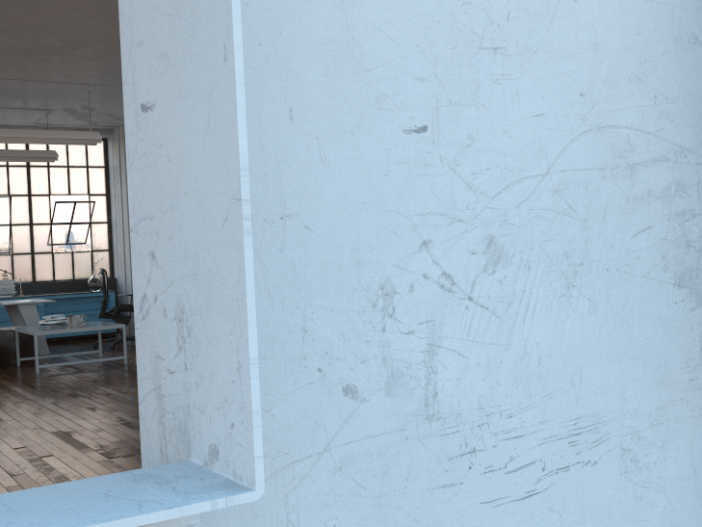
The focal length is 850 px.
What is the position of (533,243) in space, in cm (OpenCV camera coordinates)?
(34, -4, 159)

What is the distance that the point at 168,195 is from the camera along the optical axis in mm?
1053

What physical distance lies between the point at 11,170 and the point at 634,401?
12691 millimetres

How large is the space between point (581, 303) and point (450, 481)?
44cm

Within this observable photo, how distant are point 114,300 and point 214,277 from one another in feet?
41.2

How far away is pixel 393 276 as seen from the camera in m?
1.42

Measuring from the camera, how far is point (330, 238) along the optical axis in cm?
135

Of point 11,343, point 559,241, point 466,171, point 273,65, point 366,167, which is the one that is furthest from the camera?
point 11,343

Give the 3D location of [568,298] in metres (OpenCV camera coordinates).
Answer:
(0.41, 0.07, 1.64)

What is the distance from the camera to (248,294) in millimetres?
884

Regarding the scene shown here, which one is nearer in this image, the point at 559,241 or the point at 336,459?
the point at 336,459

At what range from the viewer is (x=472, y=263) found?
151 cm

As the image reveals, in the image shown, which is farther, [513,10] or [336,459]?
[513,10]

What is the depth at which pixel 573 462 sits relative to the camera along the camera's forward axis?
1.64 metres

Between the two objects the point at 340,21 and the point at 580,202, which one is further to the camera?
the point at 580,202

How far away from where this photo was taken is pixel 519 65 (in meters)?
1.58

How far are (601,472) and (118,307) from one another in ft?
33.7

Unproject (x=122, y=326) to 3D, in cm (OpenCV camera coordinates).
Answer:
(-256, 70, 950)

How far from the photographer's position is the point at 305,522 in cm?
132

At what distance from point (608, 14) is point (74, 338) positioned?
12492mm

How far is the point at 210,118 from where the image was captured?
94 cm

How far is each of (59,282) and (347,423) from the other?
1261 centimetres

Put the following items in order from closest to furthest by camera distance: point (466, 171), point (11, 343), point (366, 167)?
point (366, 167), point (466, 171), point (11, 343)
